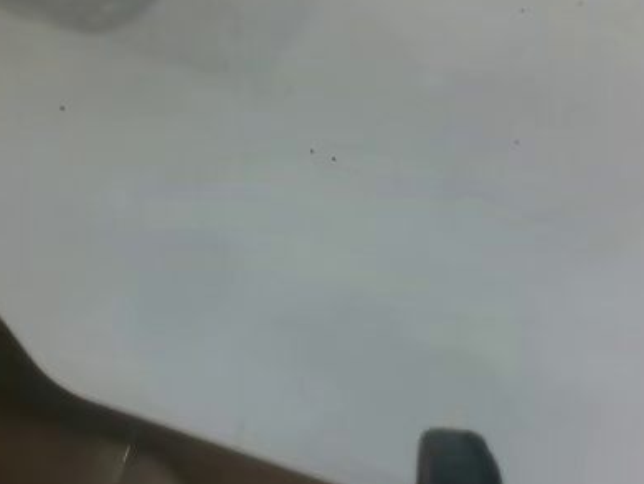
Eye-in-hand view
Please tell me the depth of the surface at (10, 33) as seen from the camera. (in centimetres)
About 42.9 cm
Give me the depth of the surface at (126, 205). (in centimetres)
About 41.4 cm
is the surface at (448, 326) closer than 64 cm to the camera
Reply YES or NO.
YES
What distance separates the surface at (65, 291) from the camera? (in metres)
About 0.403 m
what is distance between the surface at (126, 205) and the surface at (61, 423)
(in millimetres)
About 950 mm
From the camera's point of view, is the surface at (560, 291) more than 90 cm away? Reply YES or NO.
NO
